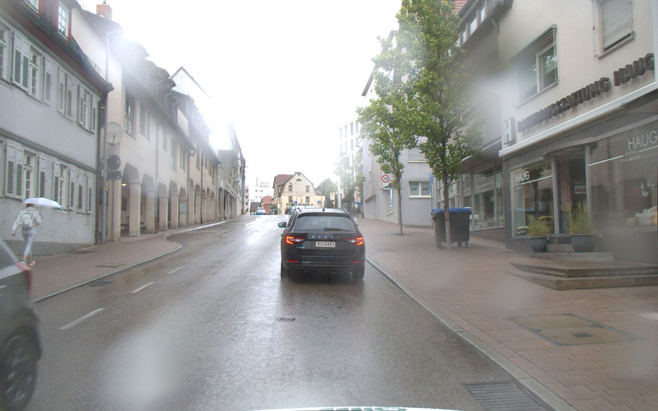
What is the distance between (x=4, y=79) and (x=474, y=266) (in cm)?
1294

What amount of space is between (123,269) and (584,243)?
447 inches

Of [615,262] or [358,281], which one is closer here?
[358,281]

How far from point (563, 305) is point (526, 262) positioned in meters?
4.59

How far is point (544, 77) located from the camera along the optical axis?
15.6 metres

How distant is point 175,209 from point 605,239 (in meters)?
31.0

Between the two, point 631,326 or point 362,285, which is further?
point 362,285

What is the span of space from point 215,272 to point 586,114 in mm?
9523

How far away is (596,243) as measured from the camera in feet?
42.4

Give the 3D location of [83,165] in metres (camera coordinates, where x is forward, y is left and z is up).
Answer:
(19.97, 9.06, 1.24)

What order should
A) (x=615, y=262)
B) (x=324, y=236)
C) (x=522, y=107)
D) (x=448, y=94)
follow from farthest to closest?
(x=448, y=94), (x=522, y=107), (x=615, y=262), (x=324, y=236)

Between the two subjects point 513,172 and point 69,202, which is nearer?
point 513,172

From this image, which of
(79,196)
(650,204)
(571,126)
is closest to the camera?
(571,126)

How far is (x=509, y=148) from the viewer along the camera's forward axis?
57.1 ft

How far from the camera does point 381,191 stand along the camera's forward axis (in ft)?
173

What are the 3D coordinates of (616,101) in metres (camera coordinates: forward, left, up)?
(12.07, -6.16, 2.10)

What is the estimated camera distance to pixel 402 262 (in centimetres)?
1472

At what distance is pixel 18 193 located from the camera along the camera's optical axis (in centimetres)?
1510

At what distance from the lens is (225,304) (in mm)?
8560

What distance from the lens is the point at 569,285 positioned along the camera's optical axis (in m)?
9.58

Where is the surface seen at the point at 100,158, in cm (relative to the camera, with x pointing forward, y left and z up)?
(2135, 902, 162)

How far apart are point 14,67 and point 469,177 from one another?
1951cm

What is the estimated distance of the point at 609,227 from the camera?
12.9 meters
